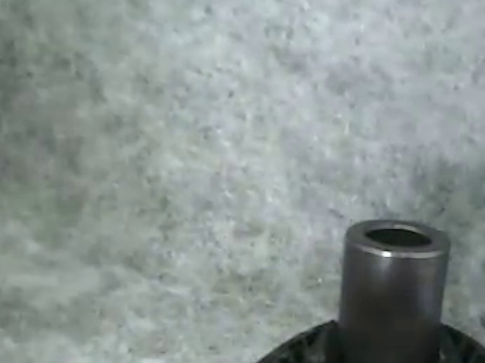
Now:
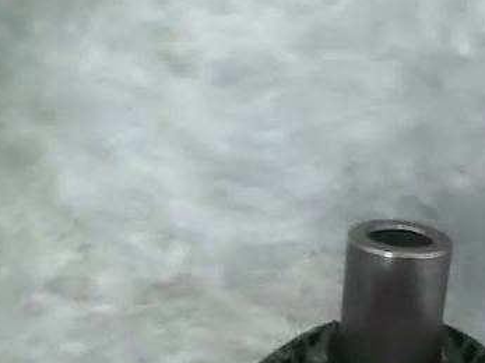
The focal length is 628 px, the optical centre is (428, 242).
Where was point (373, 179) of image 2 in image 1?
[465, 205]
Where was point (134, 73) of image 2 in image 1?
[252, 64]
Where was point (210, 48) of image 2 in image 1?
[331, 52]
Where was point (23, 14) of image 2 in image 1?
out of view
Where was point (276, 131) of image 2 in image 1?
[379, 144]
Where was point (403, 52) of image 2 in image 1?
out of view
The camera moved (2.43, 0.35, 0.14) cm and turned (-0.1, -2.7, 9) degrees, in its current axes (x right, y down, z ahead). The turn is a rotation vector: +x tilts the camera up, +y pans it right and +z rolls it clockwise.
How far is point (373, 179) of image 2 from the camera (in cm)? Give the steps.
In image 1: (465, 205)
Lens distortion: small
Without the rotation = (465, 205) rotated by (0.1, 2.7, -9) degrees = (488, 196)
Shift in x = 488 - 373 = 115 px
Pixels from centre = 488 - 428 = 60 px
Depth = (focal length × move right - pixels from centre × move ahead) / shift = (628 × 2.43 - 60 × 0.14) / 115 = (1526.04 - 8.4) / 115 = 1517.64 / 115 = 13.2 cm
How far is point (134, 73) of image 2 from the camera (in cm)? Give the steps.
In image 1: (252, 64)
Lens distortion: small
Without the rotation = (252, 64) rotated by (0.1, 2.7, -9) degrees = (258, 92)
Shift in x = 258 - 134 = 124 px
Pixels from centre = 258 - 428 = -170 px
Depth = (focal length × move right - pixels from centre × move ahead) / shift = (628 × 2.43 - (-170) × 0.14) / 124 = (1526.04 - (-23.8)) / 124 = 1549.84 / 124 = 12.5 cm
